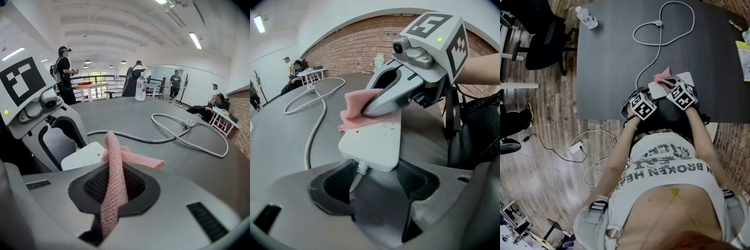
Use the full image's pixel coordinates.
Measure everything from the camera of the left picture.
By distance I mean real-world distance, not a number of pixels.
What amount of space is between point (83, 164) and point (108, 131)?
125 millimetres

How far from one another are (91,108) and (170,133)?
385mm

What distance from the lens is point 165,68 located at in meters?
4.02

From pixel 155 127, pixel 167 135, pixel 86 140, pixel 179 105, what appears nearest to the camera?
pixel 86 140

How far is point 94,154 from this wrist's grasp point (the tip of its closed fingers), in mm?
38

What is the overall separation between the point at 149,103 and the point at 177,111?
0.20 m

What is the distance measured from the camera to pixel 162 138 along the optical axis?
219 millimetres

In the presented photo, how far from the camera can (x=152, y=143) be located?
19.7 centimetres

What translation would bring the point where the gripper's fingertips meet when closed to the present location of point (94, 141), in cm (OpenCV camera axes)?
(-6.1, -0.7, 7.8)

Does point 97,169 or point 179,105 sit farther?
point 179,105

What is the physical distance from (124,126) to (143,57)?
6.24 m

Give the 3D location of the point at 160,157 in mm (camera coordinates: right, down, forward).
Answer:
(87, 76, 163)

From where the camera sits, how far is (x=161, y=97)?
4.66 m

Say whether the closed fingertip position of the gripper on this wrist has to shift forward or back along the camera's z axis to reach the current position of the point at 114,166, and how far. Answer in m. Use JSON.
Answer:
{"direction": "back", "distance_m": 0.026}

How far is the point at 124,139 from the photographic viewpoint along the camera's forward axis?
20.2 centimetres

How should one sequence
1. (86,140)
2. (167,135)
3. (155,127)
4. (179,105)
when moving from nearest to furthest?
(86,140)
(167,135)
(155,127)
(179,105)

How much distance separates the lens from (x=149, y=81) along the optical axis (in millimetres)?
4454

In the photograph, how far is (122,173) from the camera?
0.08 m

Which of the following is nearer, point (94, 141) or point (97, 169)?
point (97, 169)

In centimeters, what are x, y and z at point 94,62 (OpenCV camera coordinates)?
(-198.2, -432.6, 383.0)

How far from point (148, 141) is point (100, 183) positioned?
0.16 meters

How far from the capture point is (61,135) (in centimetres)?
18.1

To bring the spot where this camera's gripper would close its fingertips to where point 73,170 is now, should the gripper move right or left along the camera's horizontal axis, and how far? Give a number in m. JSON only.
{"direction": "left", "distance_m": 0.033}

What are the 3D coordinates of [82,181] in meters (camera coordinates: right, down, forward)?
(-0.034, 0.047, 0.046)

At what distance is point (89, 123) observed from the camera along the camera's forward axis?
9.90 inches

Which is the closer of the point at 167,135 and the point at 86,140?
the point at 86,140

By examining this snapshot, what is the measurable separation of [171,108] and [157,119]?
26.7 cm
